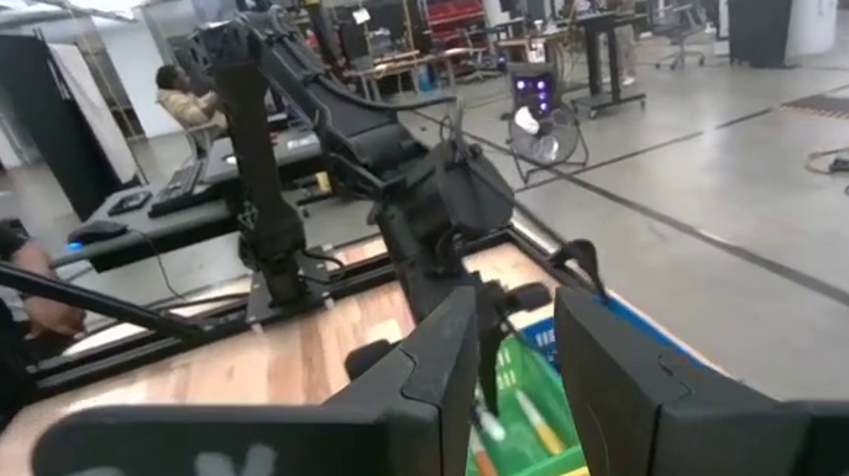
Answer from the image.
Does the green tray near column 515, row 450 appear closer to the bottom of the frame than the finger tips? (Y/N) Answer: Y.
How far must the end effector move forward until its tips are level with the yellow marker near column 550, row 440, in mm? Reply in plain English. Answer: Depth-wise, along the approach, the yellow marker near column 550, row 440 lies in front of the fingers by 227 millimeters.
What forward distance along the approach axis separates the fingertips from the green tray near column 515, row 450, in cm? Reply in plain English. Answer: Along where the gripper points, the separation between its tips and the green tray near column 515, row 450 is 22.7 centimeters.
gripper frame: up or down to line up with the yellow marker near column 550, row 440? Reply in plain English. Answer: In the gripper frame, pointing straight at the yellow marker near column 550, row 440 requires the gripper to move down.
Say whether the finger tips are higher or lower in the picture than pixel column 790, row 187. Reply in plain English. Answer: In the picture, the finger tips appear lower than pixel column 790, row 187.
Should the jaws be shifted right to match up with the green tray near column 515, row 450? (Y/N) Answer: Y
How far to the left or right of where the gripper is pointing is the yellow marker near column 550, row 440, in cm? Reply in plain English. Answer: The TCP must translate sideways to align with the yellow marker near column 550, row 440, by 6.1 centimeters to the right.
